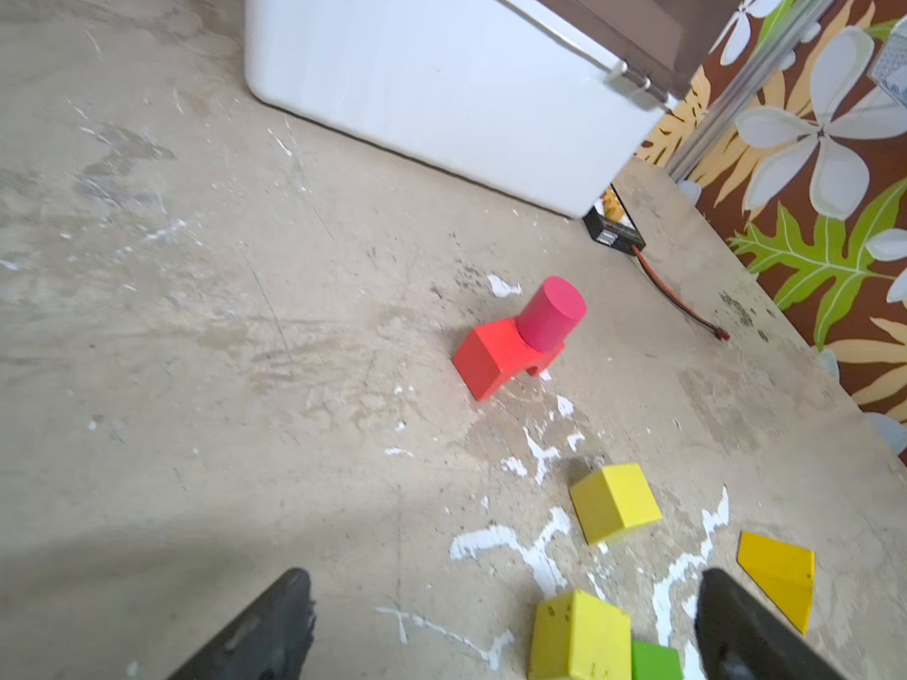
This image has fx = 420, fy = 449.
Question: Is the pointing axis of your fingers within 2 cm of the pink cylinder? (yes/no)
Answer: No

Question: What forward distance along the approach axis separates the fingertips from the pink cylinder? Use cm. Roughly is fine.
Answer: 15

